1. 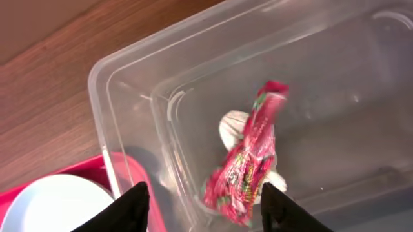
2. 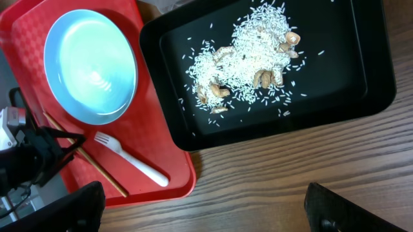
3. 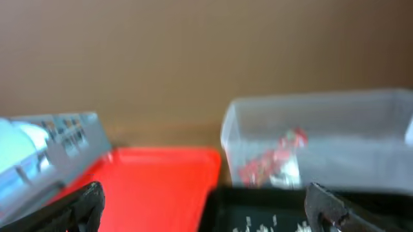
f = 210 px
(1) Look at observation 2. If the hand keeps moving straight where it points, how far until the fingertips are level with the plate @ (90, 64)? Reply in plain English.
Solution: I'd say 288 millimeters.
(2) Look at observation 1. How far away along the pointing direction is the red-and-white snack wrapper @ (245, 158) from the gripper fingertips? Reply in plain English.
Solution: Looks like 71 millimeters.
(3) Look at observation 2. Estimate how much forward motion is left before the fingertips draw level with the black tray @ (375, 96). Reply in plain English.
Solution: Approx. 161 millimeters.
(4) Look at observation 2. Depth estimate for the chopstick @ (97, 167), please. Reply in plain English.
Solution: 410 millimeters from the camera.
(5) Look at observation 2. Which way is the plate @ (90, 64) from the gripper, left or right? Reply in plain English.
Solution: Left.
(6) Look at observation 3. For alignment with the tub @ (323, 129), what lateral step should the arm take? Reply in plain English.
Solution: Around 243 millimeters to the right.
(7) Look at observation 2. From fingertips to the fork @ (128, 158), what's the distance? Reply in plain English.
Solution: Something like 317 millimeters.
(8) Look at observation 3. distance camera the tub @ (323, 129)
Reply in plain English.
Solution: Close to 432 millimeters.
